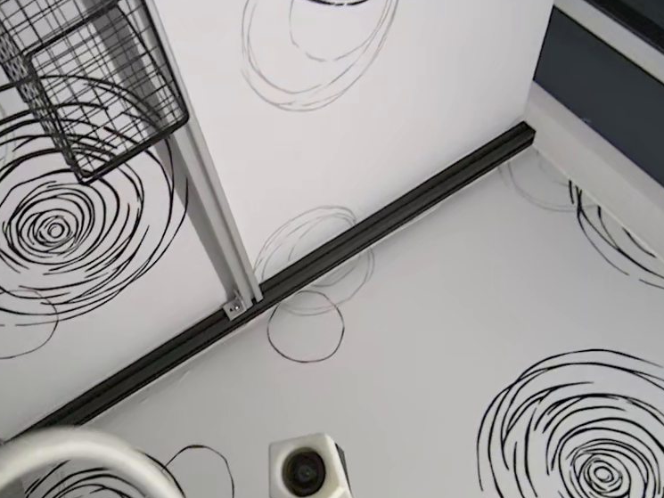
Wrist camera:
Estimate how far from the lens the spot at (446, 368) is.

That's 87.3 cm.

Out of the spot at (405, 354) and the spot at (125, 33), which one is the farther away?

My answer is the spot at (405, 354).

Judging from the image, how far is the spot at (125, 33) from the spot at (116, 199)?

It comes to 19.3 cm.

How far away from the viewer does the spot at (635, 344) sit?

Approximately 87.4 cm.

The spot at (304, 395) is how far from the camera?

About 86.4 cm.

